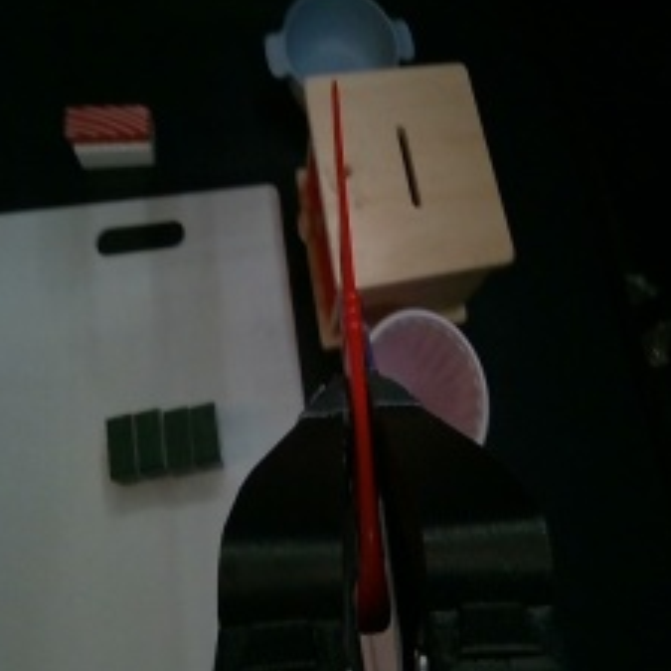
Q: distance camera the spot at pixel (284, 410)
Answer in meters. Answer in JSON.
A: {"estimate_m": 0.430}
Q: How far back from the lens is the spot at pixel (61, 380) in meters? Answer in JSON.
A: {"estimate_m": 0.404}
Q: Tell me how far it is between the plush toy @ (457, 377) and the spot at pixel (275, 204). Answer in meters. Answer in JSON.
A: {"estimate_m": null}
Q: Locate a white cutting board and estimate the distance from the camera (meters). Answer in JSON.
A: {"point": [70, 320], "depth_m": 0.417}
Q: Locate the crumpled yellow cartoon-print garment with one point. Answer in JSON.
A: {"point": null}
